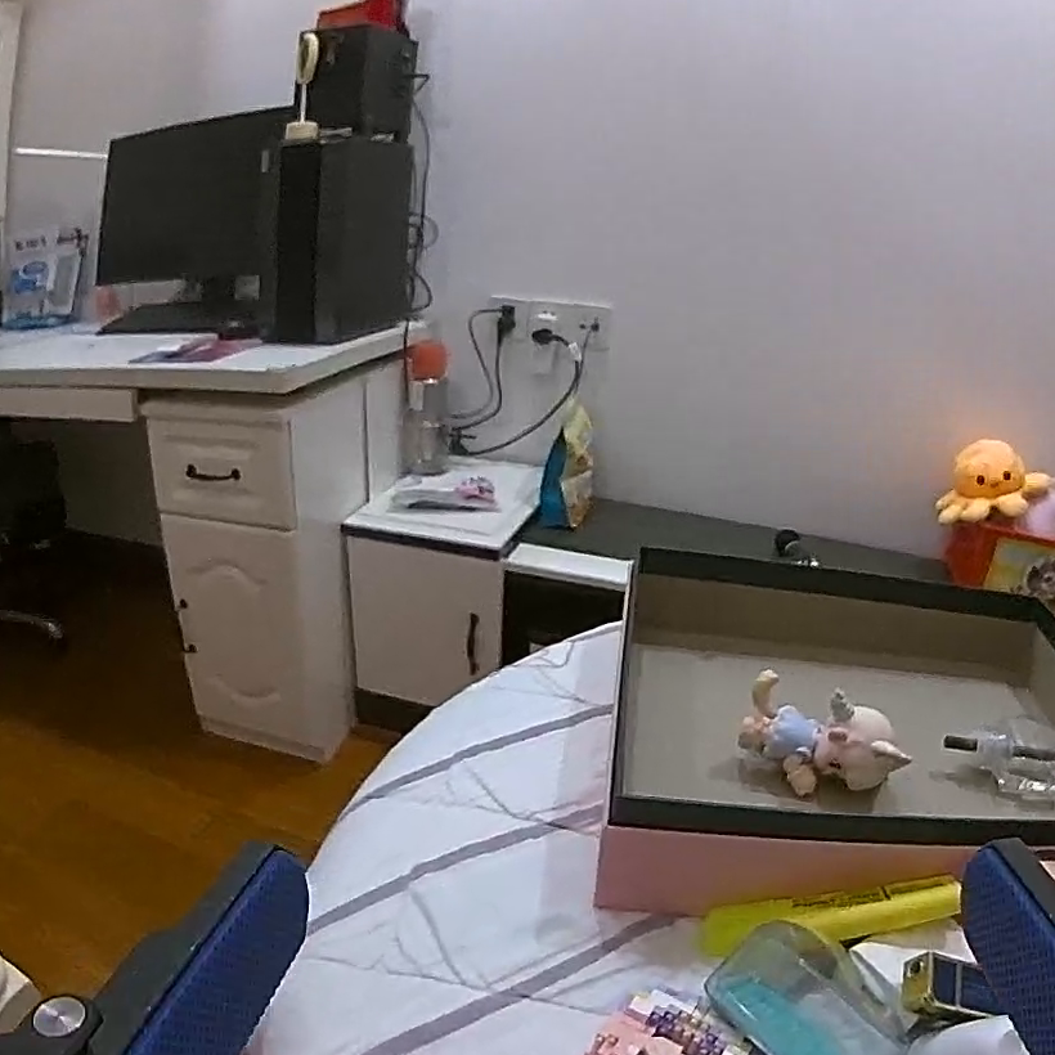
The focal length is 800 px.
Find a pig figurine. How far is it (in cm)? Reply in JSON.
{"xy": [856, 749], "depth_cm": 35.5}
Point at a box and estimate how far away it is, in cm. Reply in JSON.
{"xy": [706, 825], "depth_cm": 28.5}
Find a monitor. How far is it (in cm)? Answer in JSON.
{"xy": [184, 192], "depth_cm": 128.4}
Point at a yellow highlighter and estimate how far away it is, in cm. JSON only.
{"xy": [899, 906], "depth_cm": 27.6}
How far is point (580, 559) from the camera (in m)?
1.33
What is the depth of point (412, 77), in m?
1.19
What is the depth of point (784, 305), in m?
1.38
